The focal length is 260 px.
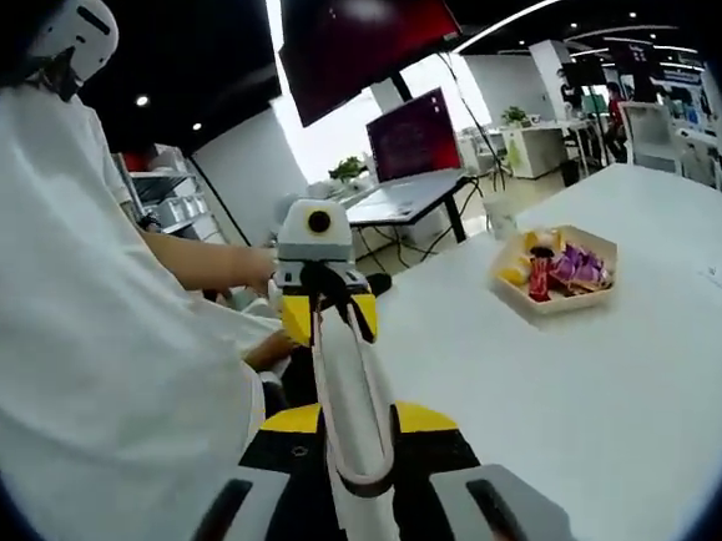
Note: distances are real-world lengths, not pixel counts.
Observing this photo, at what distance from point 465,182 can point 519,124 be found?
141.10 inches

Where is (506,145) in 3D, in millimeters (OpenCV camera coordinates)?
(2120, -1856, 3114)

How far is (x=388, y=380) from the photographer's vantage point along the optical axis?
29.3 cm

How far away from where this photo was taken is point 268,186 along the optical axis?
158.38 inches

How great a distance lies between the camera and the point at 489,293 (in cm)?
36.0

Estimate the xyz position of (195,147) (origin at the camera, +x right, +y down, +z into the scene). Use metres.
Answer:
(-2.829, -2.150, 3.519)

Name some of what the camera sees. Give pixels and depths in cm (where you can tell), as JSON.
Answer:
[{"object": "table", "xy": [604, 410]}, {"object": "tray", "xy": [558, 301], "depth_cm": 23.9}]

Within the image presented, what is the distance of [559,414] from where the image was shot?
161 mm

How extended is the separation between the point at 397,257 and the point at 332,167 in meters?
2.396

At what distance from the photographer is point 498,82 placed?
3830mm

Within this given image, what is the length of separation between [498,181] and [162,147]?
15.617 feet

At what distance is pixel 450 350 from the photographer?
29.8cm

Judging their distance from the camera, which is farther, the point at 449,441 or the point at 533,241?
the point at 533,241

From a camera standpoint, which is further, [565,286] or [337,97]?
[337,97]

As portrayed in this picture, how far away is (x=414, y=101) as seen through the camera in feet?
2.021

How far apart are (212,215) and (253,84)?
6.890 ft

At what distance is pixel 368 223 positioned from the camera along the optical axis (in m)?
0.624

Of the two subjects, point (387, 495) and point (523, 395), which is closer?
point (387, 495)
